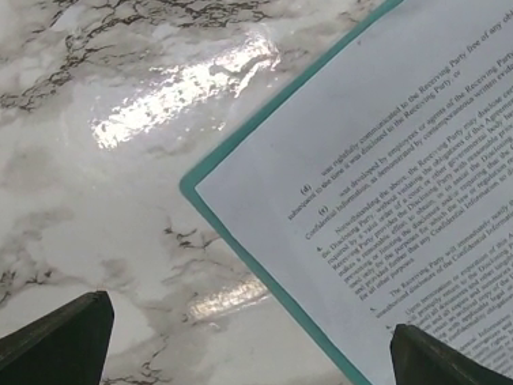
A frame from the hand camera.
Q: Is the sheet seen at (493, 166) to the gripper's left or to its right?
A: right
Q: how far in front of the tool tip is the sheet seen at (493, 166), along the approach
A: about 11.1 centimetres
